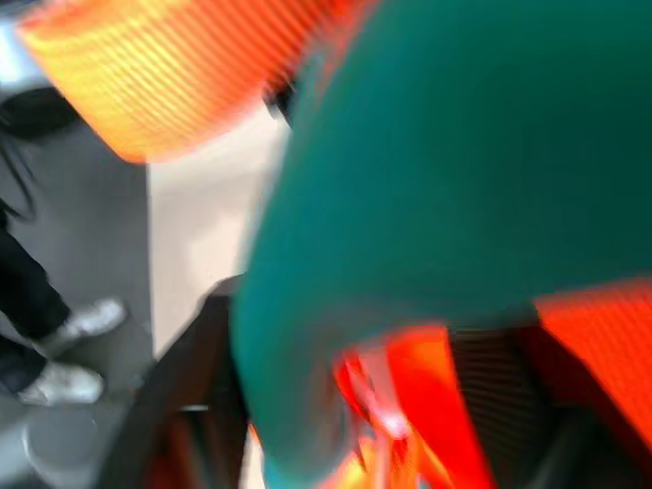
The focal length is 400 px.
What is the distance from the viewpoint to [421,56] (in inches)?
2.41

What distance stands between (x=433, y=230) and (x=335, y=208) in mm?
16

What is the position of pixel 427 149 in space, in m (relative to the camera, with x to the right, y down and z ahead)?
(0.016, -0.015, 0.062)

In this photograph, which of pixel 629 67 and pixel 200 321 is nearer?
pixel 629 67

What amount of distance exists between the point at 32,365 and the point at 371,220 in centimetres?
103.3

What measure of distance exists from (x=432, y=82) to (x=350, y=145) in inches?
0.61

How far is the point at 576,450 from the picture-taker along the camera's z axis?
0.060m

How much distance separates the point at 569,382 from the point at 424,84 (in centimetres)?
5.3

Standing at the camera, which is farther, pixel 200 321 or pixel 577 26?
pixel 200 321

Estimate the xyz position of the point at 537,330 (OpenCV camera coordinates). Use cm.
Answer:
(3.8, 1.5, 7.1)

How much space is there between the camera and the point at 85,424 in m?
0.385

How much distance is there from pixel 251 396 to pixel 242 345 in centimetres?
1.0

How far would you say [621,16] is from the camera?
5.2 centimetres

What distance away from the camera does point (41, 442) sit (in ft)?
1.169

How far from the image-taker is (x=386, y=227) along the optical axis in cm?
6.4

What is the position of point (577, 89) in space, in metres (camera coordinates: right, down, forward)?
(0.036, -0.022, 0.055)

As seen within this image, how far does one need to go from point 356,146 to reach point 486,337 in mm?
41

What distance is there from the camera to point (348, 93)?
0.064 meters

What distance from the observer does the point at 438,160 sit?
6.1 cm

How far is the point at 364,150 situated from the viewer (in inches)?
2.53
